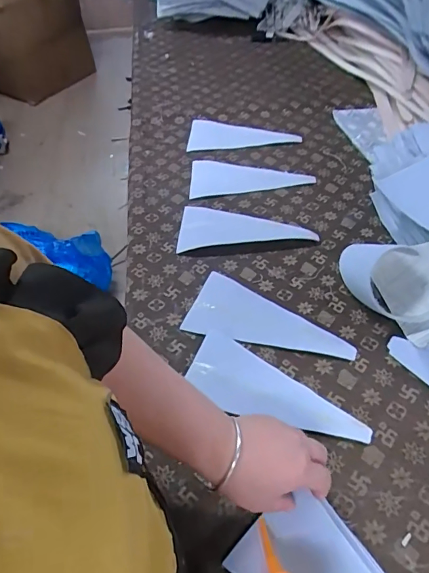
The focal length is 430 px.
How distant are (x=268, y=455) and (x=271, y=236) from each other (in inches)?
15.07

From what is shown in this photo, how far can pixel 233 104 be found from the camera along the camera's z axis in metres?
0.923

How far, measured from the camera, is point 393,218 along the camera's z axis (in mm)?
700

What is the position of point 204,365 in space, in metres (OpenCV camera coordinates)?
(-0.012, 0.101, 0.559)

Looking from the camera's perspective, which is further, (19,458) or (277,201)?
(277,201)

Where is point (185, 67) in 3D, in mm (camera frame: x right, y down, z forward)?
(-71, -535, 1030)

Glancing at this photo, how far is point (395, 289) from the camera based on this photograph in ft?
1.968

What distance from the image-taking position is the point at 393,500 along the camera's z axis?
1.511 ft

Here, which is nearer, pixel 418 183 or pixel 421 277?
pixel 421 277

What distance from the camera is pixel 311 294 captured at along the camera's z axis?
24.78 inches

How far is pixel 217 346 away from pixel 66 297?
1.153ft

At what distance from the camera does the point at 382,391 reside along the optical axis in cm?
53.4

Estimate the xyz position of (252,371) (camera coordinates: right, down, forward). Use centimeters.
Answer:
(4.8, 10.8, 55.2)

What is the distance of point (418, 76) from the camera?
0.849 metres

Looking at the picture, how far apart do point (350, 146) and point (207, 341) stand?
51.1cm

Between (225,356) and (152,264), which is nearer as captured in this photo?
(225,356)

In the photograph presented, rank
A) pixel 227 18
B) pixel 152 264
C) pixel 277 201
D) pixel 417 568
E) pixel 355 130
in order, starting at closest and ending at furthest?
pixel 417 568 → pixel 152 264 → pixel 277 201 → pixel 355 130 → pixel 227 18

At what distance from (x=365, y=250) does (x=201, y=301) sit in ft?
0.830

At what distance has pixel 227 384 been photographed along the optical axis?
541 mm

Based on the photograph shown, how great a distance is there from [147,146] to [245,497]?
68.5cm

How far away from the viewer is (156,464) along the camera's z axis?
48.4 cm

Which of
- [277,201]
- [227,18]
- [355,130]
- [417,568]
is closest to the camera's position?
[417,568]

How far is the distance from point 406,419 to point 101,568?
439mm
